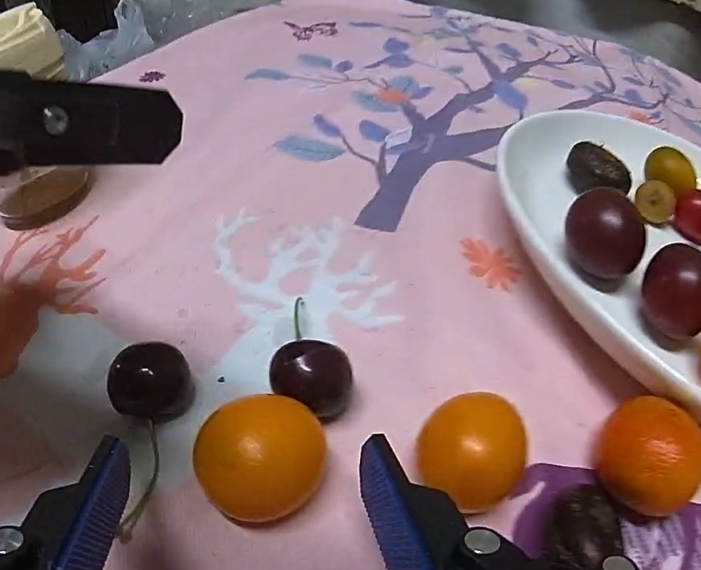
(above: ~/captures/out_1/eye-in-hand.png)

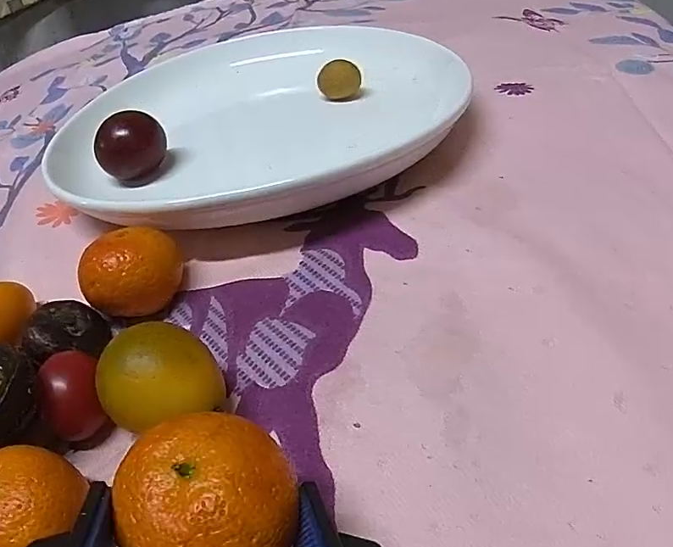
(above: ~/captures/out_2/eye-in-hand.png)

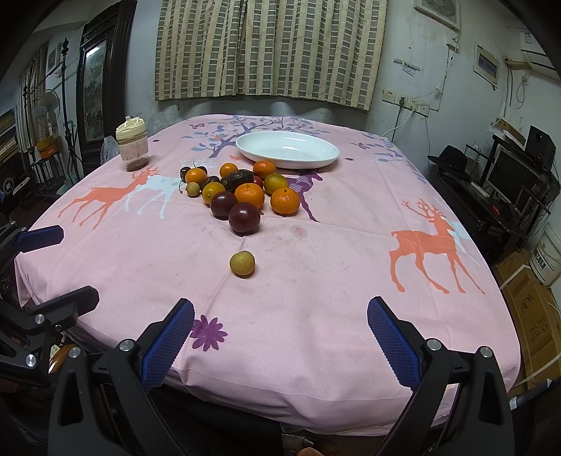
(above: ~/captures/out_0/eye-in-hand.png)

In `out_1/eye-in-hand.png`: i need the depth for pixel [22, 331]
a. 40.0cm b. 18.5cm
b
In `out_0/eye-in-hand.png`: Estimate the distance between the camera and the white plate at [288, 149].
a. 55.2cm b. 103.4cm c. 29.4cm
a
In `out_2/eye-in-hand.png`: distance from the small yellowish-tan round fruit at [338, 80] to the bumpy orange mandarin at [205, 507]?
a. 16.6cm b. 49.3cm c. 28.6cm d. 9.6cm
c
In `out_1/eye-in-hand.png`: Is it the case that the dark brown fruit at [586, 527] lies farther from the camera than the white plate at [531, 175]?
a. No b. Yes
a
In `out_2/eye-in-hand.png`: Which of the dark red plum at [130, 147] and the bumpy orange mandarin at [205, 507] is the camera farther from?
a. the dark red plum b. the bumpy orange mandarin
a
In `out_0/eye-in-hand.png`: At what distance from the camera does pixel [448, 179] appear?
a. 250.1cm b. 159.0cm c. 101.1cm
c
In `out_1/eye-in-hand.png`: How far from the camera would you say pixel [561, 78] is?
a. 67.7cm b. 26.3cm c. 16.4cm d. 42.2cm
d
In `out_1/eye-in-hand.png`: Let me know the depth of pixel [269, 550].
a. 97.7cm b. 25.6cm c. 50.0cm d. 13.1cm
d
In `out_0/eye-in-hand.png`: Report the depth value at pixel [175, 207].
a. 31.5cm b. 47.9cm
a
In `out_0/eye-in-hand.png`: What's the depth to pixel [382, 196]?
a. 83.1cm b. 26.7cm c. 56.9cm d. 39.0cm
d
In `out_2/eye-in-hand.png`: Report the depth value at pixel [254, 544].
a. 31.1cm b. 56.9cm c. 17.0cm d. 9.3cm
d
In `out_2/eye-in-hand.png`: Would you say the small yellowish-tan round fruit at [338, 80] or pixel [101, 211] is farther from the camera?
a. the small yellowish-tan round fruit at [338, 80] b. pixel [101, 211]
a
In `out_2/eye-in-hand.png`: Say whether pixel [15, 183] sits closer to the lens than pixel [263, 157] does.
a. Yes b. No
b
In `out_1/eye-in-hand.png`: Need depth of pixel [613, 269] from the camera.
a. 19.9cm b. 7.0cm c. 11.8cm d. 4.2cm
a
